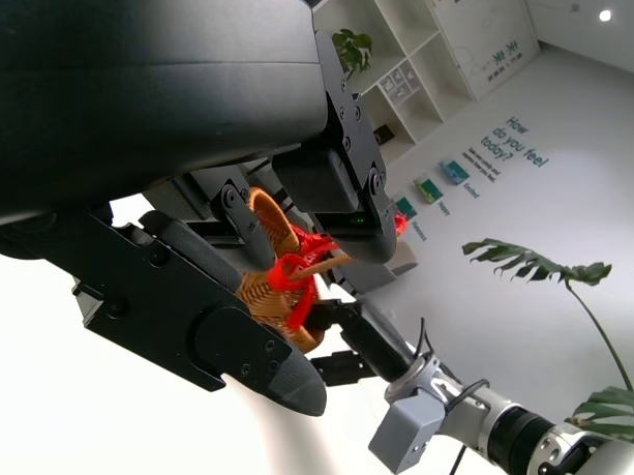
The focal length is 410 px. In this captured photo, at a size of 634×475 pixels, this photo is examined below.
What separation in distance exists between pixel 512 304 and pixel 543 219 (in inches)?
26.19

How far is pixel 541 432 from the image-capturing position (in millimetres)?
368

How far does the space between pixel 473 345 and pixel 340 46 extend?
2.641m

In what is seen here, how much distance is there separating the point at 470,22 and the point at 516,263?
8.406 ft

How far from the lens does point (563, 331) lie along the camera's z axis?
95.39 inches

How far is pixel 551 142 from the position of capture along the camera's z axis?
3123mm

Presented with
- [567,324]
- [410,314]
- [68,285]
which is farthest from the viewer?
[410,314]

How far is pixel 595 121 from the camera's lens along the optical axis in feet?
9.811

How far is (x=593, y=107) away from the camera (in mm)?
3061

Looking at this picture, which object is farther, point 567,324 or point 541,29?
point 541,29

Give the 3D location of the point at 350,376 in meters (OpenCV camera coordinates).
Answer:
(0.035, 0.145, 0.425)

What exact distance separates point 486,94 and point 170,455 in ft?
13.636

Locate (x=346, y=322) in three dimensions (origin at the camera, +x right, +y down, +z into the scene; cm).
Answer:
(3.0, 8.6, 41.3)

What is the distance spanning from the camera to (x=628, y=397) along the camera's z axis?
47.51 inches

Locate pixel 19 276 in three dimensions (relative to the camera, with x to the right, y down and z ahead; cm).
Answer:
(-20.1, 2.7, 27.6)

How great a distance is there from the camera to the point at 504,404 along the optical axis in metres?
0.402

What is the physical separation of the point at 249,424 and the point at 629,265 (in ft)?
9.182

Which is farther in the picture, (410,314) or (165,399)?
(410,314)

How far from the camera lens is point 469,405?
398 mm

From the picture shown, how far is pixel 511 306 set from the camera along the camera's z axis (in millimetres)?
2680

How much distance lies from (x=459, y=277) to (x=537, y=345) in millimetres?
711

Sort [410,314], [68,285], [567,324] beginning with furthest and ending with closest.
1. [410,314]
2. [567,324]
3. [68,285]

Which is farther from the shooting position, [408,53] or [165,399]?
[408,53]
